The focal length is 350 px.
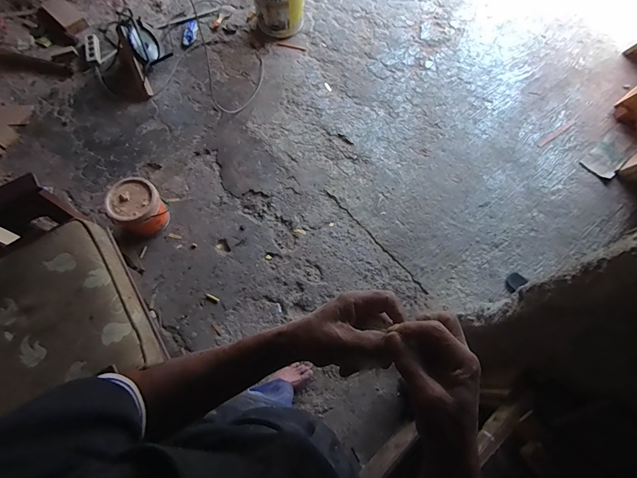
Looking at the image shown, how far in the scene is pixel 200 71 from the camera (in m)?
1.853

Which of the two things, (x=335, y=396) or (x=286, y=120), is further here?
(x=286, y=120)

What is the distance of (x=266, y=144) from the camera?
1.690m

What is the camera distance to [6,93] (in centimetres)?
173.7

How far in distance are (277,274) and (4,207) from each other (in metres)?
0.897

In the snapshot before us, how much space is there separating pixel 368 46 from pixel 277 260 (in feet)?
4.455

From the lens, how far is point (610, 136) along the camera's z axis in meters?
1.723

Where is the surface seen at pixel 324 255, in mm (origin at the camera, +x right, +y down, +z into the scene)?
(25, 72, 1501)

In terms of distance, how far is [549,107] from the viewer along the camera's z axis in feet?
5.903

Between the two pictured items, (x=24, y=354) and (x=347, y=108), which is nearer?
(x=24, y=354)

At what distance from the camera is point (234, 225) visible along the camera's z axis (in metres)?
1.544

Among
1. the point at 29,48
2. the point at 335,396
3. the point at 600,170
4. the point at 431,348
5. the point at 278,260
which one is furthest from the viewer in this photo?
the point at 29,48

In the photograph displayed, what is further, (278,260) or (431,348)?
(278,260)

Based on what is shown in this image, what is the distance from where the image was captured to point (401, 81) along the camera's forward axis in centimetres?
186.5

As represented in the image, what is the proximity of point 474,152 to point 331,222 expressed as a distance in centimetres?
80.1

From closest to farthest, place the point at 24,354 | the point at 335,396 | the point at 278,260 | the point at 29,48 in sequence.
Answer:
the point at 24,354, the point at 335,396, the point at 278,260, the point at 29,48

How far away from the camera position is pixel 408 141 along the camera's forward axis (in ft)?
5.655

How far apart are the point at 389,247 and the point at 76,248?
1150mm

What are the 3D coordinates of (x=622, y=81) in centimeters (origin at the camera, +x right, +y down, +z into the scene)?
(161.1, -83.4, 184.4)

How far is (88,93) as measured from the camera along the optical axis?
175.5 centimetres

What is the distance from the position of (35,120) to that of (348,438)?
2.051 m

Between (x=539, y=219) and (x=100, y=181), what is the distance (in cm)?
202.2

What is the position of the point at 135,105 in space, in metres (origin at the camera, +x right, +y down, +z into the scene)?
(-0.929, -0.677, 1.743)
